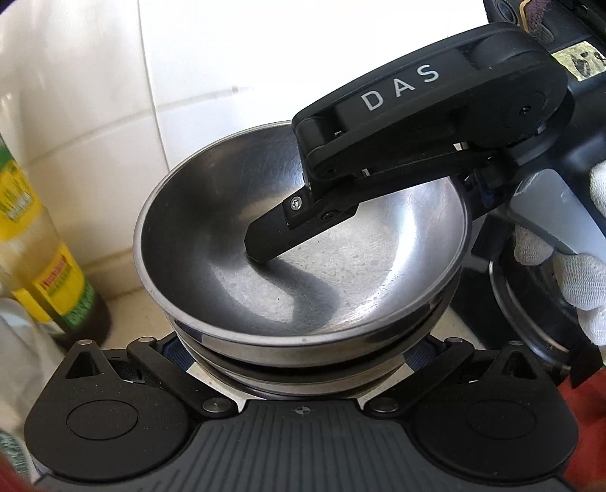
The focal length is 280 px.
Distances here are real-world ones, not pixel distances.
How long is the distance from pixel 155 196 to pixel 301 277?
0.267ft

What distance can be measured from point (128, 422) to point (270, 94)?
0.354 metres

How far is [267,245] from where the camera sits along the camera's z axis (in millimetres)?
135

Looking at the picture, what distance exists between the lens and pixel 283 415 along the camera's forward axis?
0.191ft

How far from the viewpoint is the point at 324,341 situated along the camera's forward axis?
6.5cm

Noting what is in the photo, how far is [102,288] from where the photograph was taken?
11.29 inches

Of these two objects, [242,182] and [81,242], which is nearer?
[242,182]

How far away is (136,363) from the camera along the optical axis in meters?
0.078

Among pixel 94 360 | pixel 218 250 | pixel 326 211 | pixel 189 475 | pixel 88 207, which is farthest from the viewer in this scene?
pixel 88 207

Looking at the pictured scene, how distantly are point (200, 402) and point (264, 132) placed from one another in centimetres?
13.0

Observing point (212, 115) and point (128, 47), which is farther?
point (212, 115)

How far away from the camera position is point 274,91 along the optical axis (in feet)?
1.014

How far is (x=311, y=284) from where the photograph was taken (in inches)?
5.58

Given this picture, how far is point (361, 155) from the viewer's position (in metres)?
0.077

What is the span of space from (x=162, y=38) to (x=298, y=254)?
283 millimetres

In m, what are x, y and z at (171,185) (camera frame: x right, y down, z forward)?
(-0.062, -0.034, 0.122)

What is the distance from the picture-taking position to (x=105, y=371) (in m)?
0.064

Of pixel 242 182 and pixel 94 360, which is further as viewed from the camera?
pixel 242 182

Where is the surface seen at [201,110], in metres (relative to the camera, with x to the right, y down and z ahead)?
(-0.118, -0.172, 0.288)

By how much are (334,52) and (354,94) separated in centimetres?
31.0

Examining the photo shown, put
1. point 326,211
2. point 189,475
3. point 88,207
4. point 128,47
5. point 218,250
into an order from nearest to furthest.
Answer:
1. point 189,475
2. point 326,211
3. point 218,250
4. point 128,47
5. point 88,207

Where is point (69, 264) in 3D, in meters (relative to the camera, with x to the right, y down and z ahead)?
(-0.235, 0.008, 0.217)
